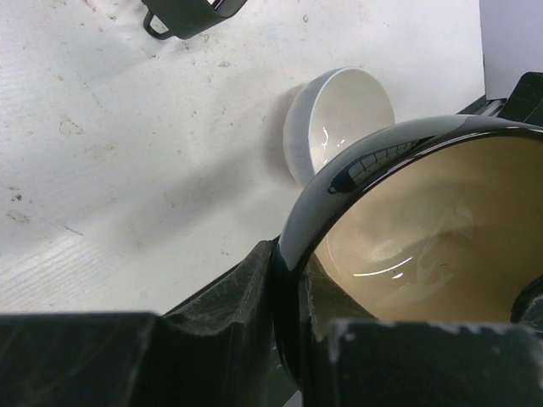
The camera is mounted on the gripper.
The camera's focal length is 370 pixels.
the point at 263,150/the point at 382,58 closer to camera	The point at 263,150.
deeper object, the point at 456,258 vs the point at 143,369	The point at 456,258.
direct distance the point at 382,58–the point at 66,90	13.0 inches.
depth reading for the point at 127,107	9.9 inches.
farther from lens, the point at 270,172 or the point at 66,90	The point at 270,172.
